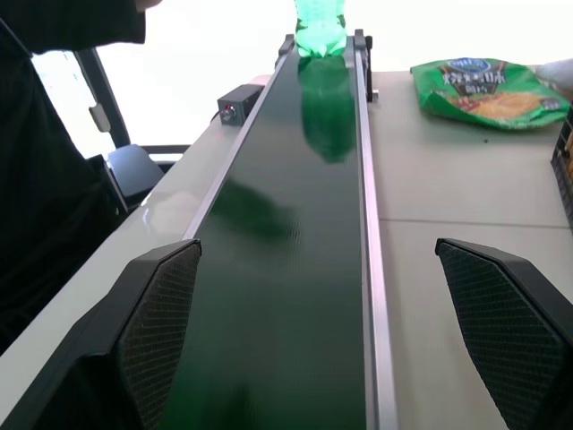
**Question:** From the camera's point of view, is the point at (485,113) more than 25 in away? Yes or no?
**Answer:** no

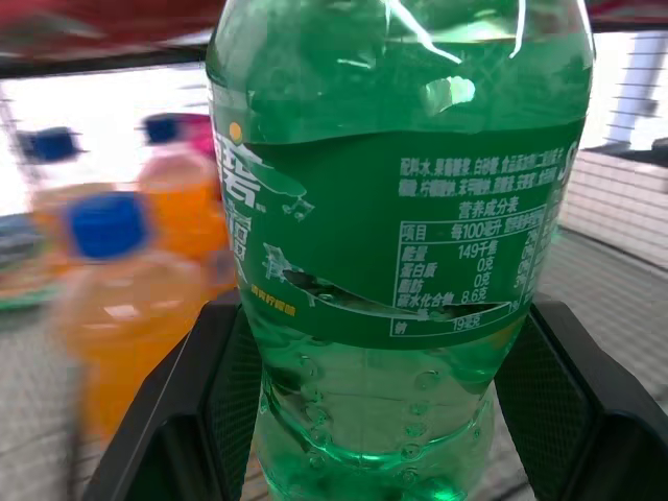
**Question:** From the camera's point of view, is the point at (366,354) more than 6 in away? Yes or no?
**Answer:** no

